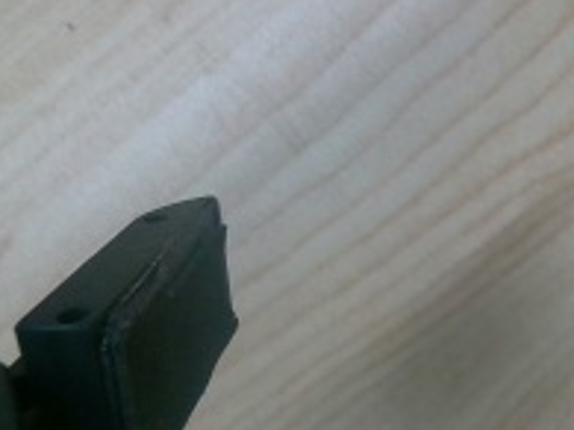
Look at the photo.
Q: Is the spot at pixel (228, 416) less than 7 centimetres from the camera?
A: no
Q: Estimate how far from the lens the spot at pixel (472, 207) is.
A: 14.7 centimetres
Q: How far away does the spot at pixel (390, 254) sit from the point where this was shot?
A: 15.1 centimetres
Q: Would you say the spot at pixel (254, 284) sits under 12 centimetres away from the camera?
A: no
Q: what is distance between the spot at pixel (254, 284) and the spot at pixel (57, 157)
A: 5.9 centimetres
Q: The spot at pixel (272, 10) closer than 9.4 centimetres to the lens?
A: no
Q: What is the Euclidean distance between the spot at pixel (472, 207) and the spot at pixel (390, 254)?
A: 2.3 centimetres
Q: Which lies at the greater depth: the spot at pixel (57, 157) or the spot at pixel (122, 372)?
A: the spot at pixel (57, 157)
